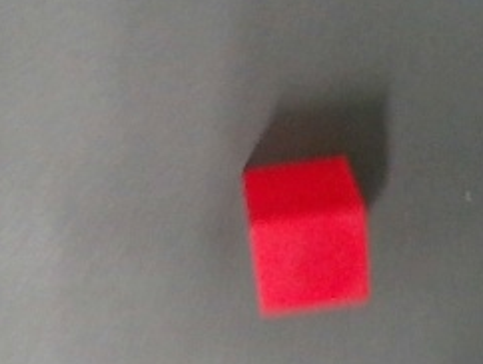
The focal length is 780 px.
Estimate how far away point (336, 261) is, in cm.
23.9
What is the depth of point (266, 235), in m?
0.235
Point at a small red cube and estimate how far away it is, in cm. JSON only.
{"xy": [308, 215], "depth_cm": 23.4}
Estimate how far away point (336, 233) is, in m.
0.235
